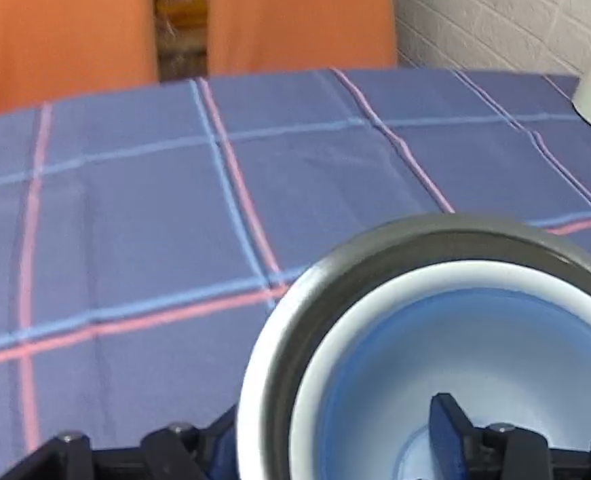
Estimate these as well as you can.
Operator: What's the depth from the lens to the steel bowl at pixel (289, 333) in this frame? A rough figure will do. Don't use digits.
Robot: twelve centimetres
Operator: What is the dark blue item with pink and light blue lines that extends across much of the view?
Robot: A checked tablecloth
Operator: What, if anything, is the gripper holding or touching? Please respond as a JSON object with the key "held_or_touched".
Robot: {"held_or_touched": "round nested bowls"}
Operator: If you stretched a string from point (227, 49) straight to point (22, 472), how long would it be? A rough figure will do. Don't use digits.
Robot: eighty-eight centimetres
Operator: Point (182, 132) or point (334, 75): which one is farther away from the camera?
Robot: point (334, 75)
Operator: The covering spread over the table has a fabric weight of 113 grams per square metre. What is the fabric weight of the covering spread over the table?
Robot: The fabric weight of the covering is 113 grams per square metre.
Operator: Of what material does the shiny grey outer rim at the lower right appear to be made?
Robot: The shiny grey outer rim appears to be made of metal.
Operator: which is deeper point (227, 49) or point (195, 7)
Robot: point (195, 7)
